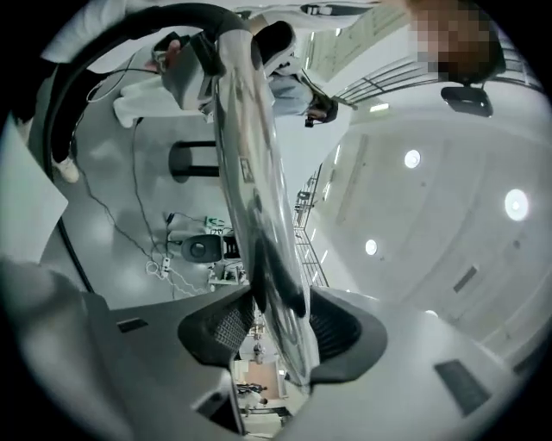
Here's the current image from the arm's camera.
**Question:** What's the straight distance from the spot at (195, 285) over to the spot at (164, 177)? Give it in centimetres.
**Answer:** 190.2

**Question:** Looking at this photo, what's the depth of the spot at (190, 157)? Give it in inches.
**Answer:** 64.7

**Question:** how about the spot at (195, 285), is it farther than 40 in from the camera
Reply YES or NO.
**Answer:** YES

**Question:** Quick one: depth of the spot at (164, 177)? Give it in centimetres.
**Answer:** 117.0

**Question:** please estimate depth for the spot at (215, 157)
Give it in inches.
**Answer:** 103.8

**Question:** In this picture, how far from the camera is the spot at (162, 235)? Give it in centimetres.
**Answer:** 122.9

